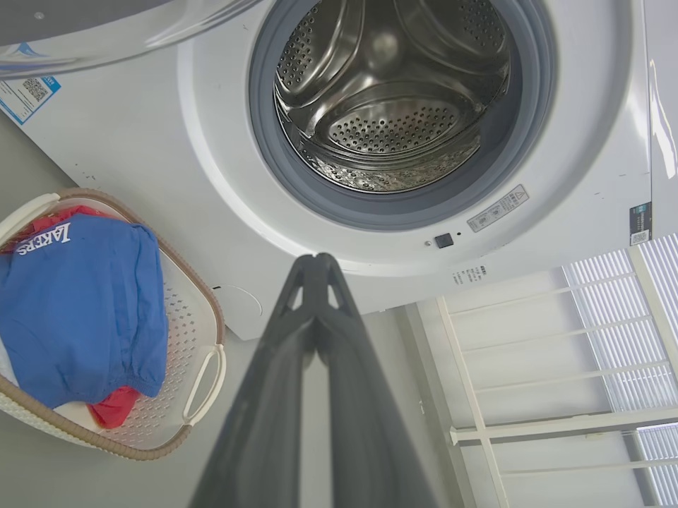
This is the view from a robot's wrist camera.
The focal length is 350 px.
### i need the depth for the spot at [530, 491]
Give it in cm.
152.6 cm

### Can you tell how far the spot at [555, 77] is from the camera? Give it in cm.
36.5 cm

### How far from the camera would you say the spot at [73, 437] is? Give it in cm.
32.1 cm

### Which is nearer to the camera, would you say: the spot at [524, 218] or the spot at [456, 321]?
the spot at [524, 218]

